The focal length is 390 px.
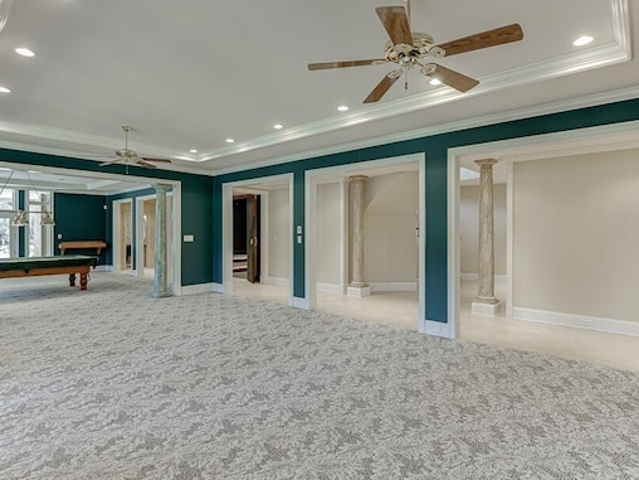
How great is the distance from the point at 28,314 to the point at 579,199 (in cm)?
824

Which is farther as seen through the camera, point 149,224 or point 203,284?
point 149,224

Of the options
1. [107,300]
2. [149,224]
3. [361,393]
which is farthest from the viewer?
[149,224]

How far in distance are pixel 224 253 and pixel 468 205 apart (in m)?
6.82

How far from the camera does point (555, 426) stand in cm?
261

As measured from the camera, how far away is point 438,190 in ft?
16.0

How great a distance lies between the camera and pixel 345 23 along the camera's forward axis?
2.66 m

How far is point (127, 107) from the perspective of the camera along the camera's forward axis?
174 inches

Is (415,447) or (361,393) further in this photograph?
(361,393)

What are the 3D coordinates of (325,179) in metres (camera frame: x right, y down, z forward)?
(0.11, -1.30, 8.35)

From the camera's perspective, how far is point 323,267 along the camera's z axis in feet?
28.6

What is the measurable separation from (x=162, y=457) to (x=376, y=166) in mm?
4500

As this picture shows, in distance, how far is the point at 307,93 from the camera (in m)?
4.01

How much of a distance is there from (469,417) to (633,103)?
3227mm

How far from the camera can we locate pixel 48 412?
270 cm

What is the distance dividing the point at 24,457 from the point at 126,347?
2.14 metres

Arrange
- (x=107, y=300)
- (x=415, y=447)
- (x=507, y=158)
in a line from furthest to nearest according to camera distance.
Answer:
(x=107, y=300)
(x=507, y=158)
(x=415, y=447)

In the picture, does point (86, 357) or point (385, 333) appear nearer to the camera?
point (86, 357)

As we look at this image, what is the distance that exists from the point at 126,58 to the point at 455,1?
258 centimetres

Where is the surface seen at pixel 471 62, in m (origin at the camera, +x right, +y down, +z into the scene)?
(1.27, -1.49, 3.28)

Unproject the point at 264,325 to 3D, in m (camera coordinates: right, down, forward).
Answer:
(-0.75, 1.16, 5.28)

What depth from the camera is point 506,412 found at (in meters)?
2.80

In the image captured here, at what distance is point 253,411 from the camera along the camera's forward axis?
2.77 meters
